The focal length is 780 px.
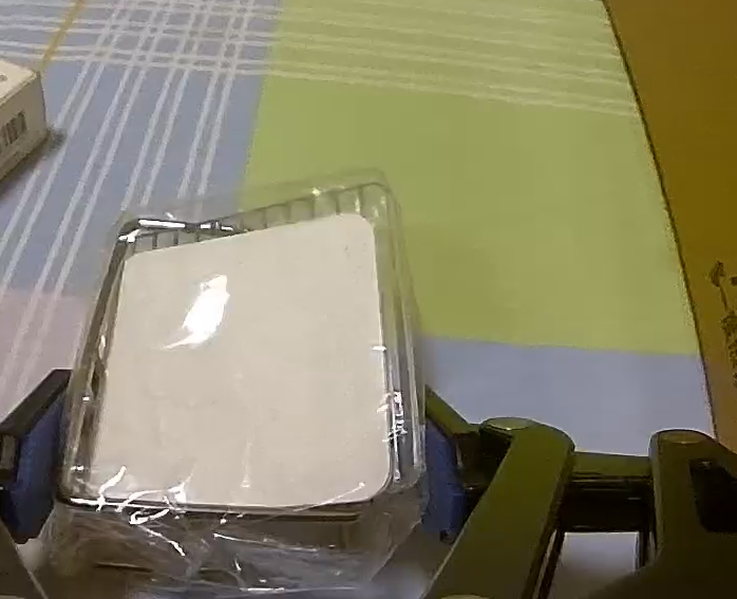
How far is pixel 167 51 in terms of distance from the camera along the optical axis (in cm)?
24.2

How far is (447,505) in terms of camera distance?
10.3 cm

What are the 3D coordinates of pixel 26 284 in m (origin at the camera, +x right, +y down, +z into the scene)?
(-0.083, -0.002, 0.179)

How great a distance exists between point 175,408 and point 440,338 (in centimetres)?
8.4

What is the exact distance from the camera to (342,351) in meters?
0.123

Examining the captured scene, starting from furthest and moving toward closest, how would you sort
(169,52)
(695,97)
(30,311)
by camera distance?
(169,52) > (695,97) > (30,311)

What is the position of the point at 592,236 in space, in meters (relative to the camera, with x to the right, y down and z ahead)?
(0.063, -0.016, 0.213)

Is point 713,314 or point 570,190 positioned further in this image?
point 570,190

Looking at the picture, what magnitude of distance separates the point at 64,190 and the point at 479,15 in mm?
162

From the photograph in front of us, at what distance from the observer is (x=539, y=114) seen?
0.242 metres

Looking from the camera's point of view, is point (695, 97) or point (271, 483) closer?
point (271, 483)

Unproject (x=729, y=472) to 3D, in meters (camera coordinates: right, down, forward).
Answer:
(0.043, 0.021, 0.084)

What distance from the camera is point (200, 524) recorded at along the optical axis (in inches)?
4.17

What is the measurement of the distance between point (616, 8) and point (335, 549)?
0.241 meters

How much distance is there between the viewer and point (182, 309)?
0.129m

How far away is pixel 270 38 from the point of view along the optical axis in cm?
25.1

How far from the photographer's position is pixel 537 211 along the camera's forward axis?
21.6cm

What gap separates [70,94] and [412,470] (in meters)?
0.173

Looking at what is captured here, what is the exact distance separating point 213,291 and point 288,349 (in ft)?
0.059

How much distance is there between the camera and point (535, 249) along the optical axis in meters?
0.207

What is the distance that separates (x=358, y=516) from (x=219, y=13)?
0.204 m

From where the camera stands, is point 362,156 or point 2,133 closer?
point 2,133

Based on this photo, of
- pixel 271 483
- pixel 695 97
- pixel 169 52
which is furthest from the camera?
pixel 169 52
